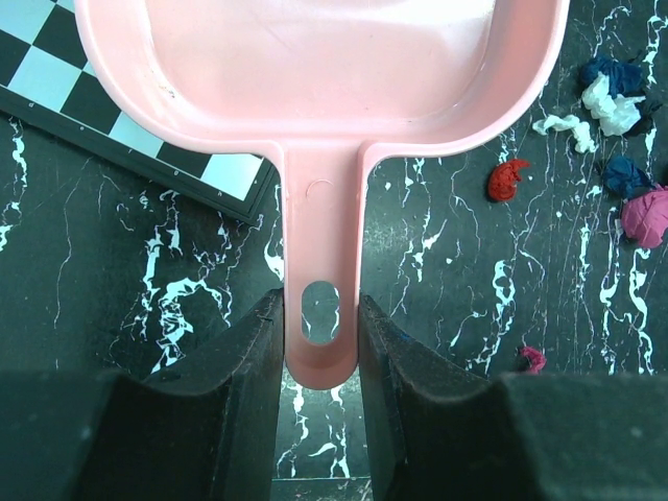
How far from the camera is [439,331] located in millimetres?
376

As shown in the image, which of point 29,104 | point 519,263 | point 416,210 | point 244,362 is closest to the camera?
point 244,362

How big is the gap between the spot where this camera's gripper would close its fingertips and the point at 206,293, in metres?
0.20

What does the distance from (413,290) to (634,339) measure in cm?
26.3

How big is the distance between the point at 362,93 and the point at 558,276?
1.178 ft

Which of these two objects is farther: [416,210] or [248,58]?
[416,210]

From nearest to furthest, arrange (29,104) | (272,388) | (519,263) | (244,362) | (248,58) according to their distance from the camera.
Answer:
1. (244,362)
2. (272,388)
3. (248,58)
4. (29,104)
5. (519,263)

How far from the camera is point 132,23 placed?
12.6 centimetres

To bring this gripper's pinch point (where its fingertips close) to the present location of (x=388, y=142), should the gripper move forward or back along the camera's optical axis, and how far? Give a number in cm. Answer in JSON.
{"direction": "back", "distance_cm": 2.9}

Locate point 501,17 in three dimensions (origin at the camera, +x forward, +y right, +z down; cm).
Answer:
(13.2, 5.7, -7.7)

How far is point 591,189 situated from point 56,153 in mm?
498

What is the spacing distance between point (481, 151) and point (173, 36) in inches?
13.07

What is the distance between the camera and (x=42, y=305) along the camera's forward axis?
0.30 metres

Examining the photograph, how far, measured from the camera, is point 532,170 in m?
0.41

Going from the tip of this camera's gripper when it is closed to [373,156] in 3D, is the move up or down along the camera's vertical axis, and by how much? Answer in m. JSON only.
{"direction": "up", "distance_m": 0.046}

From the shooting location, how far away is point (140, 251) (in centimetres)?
31.7

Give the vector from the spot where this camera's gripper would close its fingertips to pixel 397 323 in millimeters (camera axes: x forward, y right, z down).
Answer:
(217, 65, 44)

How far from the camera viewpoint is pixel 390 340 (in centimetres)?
9.7

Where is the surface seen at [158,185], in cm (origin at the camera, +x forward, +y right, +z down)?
(32.2, -13.3, -5.4)

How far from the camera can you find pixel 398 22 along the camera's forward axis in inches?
5.30

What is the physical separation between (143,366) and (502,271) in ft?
1.08

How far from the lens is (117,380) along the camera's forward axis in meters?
0.03

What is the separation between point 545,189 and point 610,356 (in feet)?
0.62

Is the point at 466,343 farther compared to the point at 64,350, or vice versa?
the point at 466,343

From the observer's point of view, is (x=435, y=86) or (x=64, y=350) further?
(x=64, y=350)

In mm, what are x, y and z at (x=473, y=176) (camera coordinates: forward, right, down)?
(392, 141, -74)

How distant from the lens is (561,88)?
424mm
